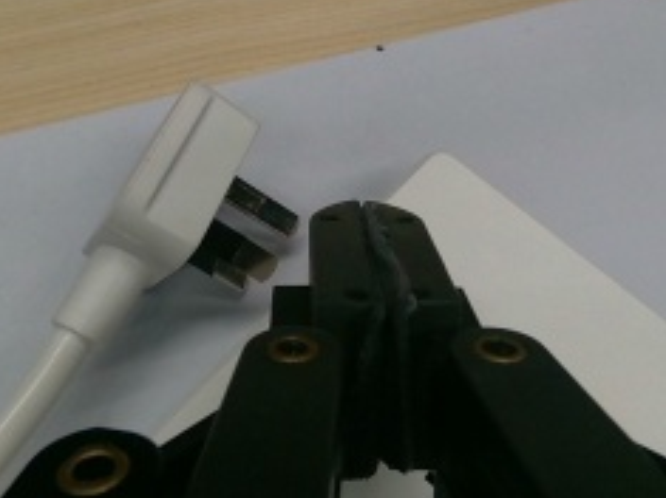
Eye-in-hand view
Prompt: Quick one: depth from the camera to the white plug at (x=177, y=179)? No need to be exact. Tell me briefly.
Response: That's 107 millimeters.

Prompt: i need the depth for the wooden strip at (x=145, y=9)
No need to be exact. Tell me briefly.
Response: The depth is 193 millimeters.

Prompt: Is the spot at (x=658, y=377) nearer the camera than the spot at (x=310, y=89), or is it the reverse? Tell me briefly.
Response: The spot at (x=658, y=377) is closest.

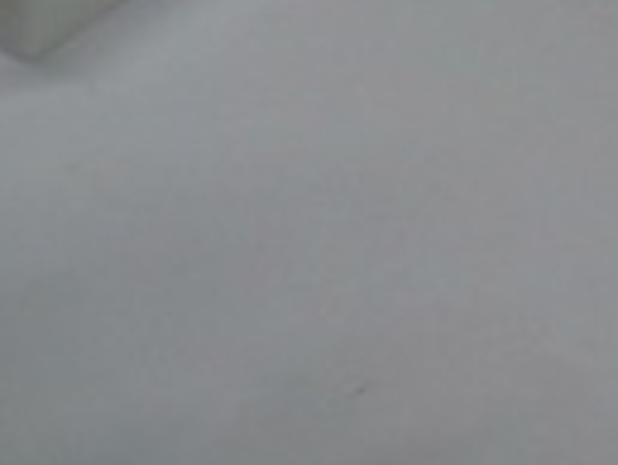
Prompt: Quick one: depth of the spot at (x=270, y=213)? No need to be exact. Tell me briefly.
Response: That's 203 millimeters.

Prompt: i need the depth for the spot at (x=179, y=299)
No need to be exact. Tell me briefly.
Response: The depth is 187 millimeters.

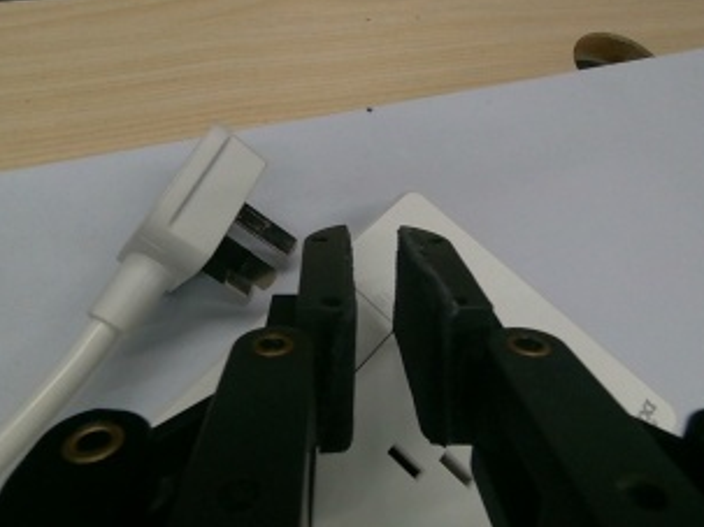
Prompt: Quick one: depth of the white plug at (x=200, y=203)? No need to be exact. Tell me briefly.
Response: That's 109 millimeters.

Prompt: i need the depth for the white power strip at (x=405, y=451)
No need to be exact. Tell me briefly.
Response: The depth is 101 millimeters.

